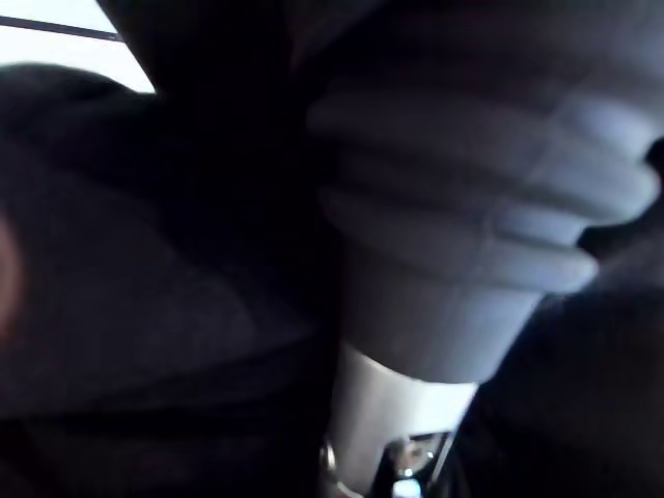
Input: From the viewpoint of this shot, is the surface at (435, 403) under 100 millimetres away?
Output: Yes.
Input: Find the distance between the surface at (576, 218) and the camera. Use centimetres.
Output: 5.1 centimetres.
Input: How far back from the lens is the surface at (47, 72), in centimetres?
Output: 9.6 centimetres.
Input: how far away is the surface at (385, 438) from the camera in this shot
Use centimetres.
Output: 6.5 centimetres.
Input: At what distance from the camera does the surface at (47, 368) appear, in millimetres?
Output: 69 millimetres.
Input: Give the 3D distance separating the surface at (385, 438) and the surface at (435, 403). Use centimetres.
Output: 1.3 centimetres.
